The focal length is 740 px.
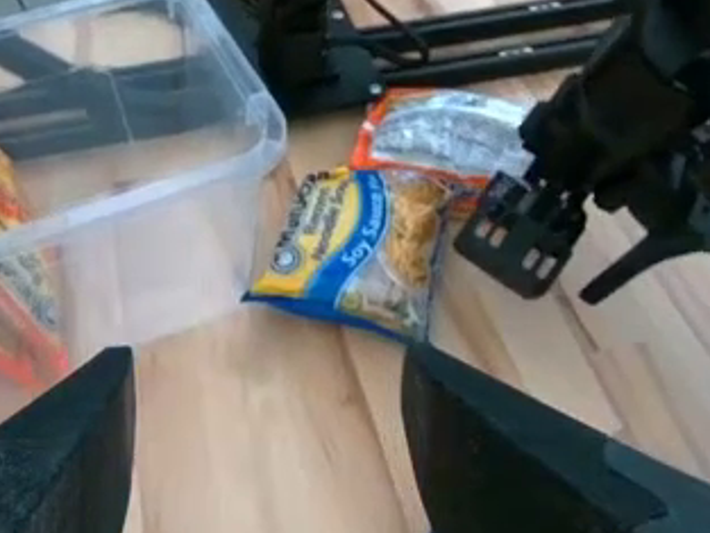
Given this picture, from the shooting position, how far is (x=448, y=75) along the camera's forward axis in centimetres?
62.4

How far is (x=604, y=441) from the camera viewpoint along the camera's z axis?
3.25 inches

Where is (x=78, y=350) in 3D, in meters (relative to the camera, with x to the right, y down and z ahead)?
(-0.170, 0.052, 0.432)

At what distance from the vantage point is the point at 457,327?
48.4 cm

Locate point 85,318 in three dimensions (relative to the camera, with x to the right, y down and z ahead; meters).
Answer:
(-0.155, 0.030, 0.405)

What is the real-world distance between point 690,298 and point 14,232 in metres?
0.41

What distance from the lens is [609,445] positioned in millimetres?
81

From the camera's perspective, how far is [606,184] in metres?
0.41

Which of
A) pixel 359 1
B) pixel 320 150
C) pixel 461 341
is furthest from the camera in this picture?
pixel 359 1

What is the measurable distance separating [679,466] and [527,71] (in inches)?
13.31

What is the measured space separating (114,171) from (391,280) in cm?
24.2

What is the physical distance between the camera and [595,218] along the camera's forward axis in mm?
551

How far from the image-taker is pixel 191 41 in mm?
471

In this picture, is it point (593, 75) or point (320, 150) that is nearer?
point (593, 75)

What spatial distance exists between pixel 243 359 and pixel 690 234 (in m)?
0.25

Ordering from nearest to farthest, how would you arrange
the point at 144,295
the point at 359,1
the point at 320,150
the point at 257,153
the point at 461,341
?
the point at 257,153
the point at 144,295
the point at 461,341
the point at 320,150
the point at 359,1

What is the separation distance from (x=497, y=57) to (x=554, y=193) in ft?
0.81

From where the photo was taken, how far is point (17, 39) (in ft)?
1.51

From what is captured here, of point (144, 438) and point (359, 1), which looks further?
point (359, 1)

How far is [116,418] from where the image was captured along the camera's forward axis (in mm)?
84

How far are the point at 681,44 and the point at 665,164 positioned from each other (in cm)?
7.0

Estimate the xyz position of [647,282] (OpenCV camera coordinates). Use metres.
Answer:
(0.183, 0.010, 0.520)

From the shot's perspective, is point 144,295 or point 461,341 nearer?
point 144,295
